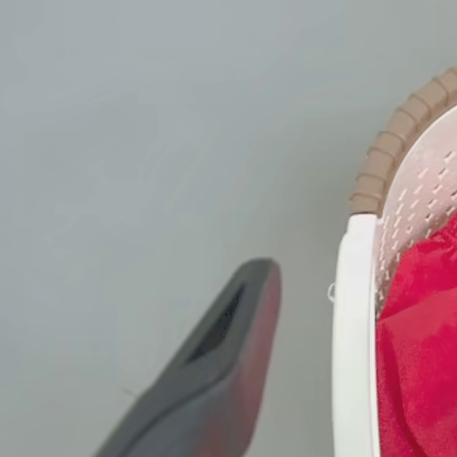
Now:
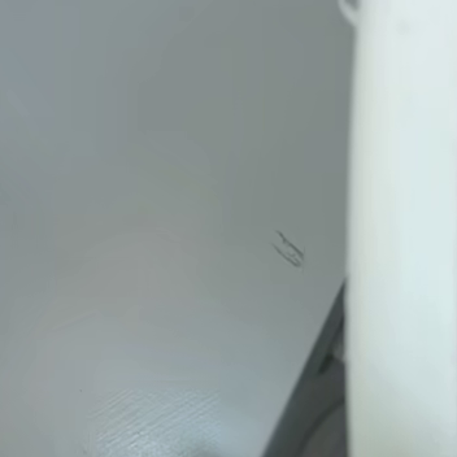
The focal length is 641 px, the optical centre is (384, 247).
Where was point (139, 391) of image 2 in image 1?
out of view
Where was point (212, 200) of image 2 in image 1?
out of view
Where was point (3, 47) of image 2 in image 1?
out of view
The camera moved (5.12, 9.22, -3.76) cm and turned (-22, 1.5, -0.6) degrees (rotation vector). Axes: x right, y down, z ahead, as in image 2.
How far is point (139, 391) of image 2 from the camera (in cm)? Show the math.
Match in image 1: out of view, so can't triangulate
Depth by eye ~ 37.8 cm
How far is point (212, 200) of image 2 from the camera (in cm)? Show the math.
Match in image 1: out of view, so can't triangulate
Depth by eye ~ 37.1 cm
